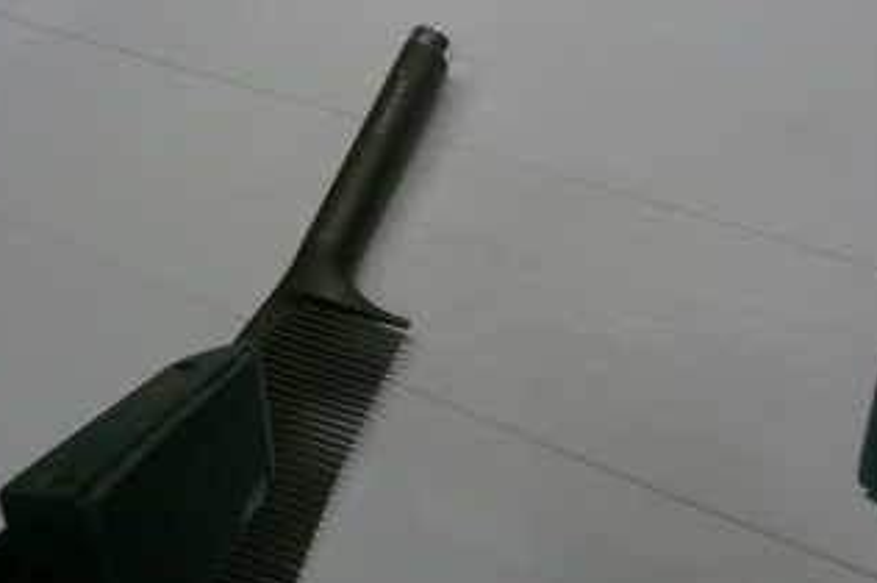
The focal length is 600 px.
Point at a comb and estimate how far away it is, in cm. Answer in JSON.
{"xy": [328, 337], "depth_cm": 18.8}
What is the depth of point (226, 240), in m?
0.216
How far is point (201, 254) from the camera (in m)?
0.215
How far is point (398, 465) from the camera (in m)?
0.176
